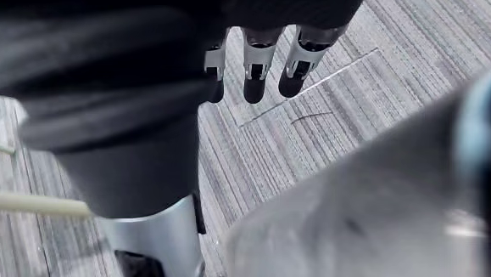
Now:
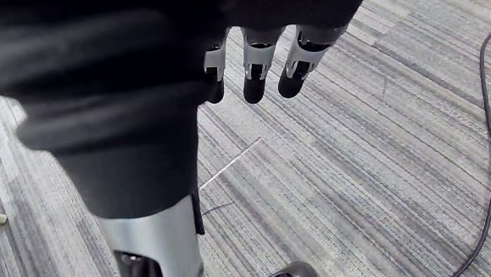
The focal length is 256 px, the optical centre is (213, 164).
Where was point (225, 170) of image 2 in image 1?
[330, 79]
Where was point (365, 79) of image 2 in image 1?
out of view
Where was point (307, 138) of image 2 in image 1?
[432, 56]
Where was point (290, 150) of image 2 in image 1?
[409, 67]
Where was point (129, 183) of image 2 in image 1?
on the gripper
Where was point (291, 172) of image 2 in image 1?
[403, 91]
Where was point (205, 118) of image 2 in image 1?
hidden
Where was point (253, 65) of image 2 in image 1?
on the gripper
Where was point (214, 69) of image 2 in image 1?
on the gripper
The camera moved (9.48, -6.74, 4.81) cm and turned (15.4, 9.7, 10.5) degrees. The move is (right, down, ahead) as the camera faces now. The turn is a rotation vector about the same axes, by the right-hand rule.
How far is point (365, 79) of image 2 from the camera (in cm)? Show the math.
In image 1: out of view, so can't triangulate
Estimated depth ≈ 54.4 cm
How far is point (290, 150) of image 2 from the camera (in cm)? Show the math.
In image 1: (409, 67)
Lens distortion: small
Corrected for the turn = (409, 67) rotated by (-15.4, -9.7, -10.5) degrees = (326, 121)
Disparity in x = 326 − 290 = 36 px
Pixels from centre = 326 − 213 = 113 px
Depth = (focal length × move right − pixels from centre × move ahead) / disparity = (256 × 9.48 − 113 × 4.81) / 36 = (2426.88 − 543.53) / 36 = 1883.35 / 36 = 52.3 cm
